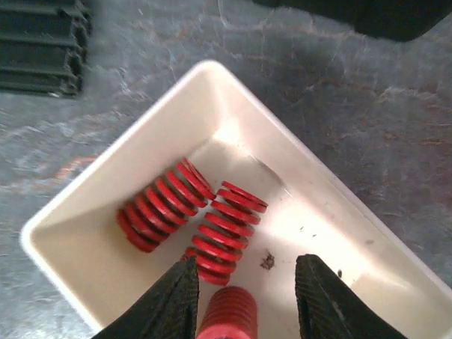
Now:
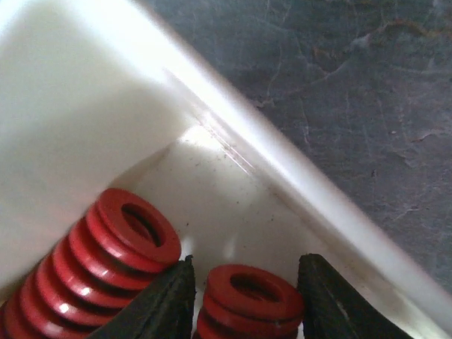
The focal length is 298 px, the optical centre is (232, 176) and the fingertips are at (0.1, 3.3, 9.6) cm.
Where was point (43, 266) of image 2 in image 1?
[151, 188]
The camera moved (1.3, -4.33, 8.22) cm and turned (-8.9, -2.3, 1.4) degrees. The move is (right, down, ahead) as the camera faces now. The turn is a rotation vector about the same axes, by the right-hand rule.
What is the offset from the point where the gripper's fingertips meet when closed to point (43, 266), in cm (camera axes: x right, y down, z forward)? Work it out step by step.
In image 1: (151, 188)
Lens distortion: small
Without the rotation = (151, 188) rotated by (8.9, 2.3, -1.4) degrees = (163, 143)
Parallax in y = 143 - 266 = -123 px
Pixels from centre = 143 - 176 = -33 px
Depth = (focal length * move down - pixels from centre * move ahead) / parallax = (298 * (-4.33) - (-33) * 8.22) / (-123) = (-1290.34 - (-271.26)) / (-123) = -1019.08 / (-123) = 8.3 cm
Right of the camera = (x - centre x) * depth / focal length = (43 - 232) * 8.3 / 298 = -5.3 cm
Down from the camera = (y - centre y) * depth / focal length = (266 - 176) * 8.3 / 298 = 2.5 cm
From the fingertips = (right, down, depth) - fingertips = (-5.3, 2.5, 8.3) - (0.1, 3.3, 9.6) = (-5.4, -0.8, -1.3) cm
Is that point where the fingertips would close? no
